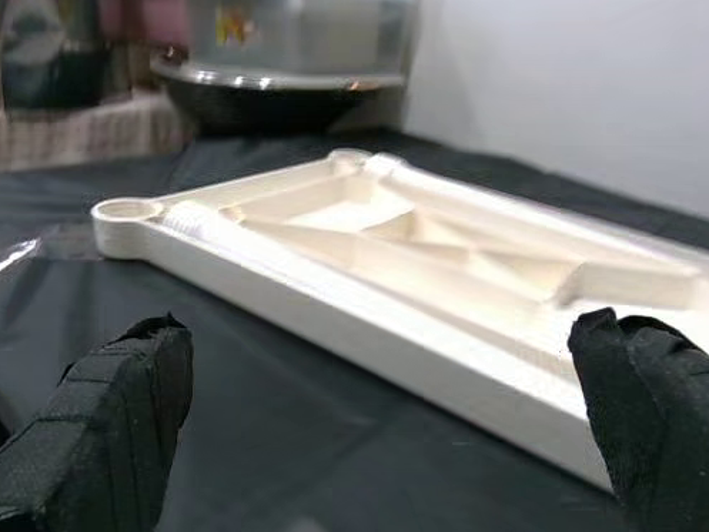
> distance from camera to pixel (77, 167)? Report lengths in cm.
roughly 68.4 centimetres
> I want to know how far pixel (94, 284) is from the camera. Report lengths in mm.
roughly 428 millimetres
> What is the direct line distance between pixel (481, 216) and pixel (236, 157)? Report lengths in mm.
roughly 342 millimetres
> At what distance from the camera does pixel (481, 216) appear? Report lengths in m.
roughly 0.587 metres
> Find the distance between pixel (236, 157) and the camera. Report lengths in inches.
roughly 29.7 inches
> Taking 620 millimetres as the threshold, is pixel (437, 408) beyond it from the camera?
no
